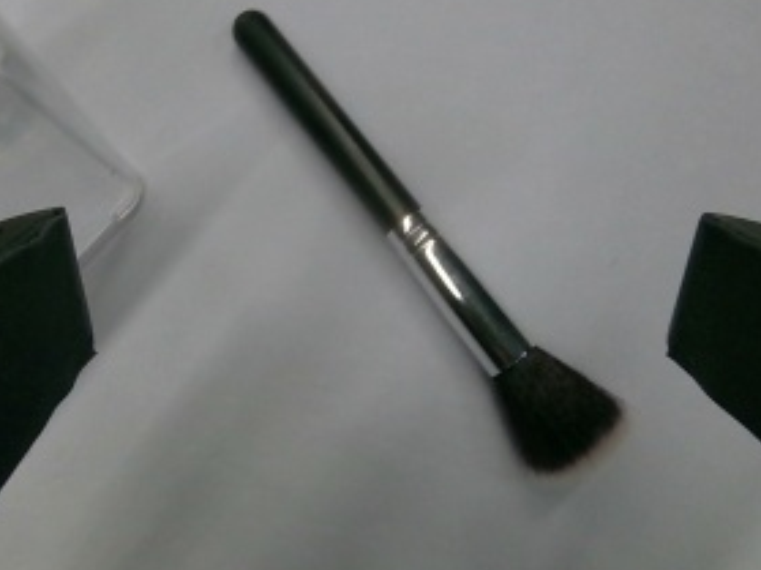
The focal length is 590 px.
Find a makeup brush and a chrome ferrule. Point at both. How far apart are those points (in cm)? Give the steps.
Makeup brush: at (560, 413), depth ≈ 15.5 cm
Chrome ferrule: at (484, 328), depth ≈ 15.6 cm
Offset across the image ≈ 3.0 cm
Depth offset = 15.6 − 15.5 = 0.1 cm
Total distance = √(offset across the image² + depth offset²) = √(3.0² + 0.1²) = 3.0 cm
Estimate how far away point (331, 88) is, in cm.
17.1
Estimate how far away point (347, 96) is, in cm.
17.0
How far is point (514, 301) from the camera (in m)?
0.162
